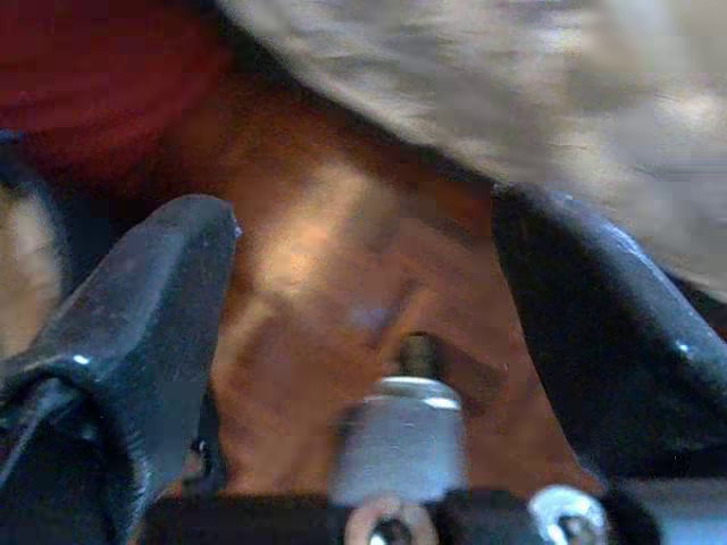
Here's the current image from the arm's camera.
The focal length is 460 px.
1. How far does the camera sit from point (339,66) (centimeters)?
39.9
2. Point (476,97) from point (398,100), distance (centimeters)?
9.4
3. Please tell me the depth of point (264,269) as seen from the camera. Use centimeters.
66.9
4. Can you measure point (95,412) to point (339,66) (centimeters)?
39.5
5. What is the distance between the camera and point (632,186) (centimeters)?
32.5
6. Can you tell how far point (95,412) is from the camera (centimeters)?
5.5
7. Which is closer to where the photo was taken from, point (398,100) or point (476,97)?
point (476,97)
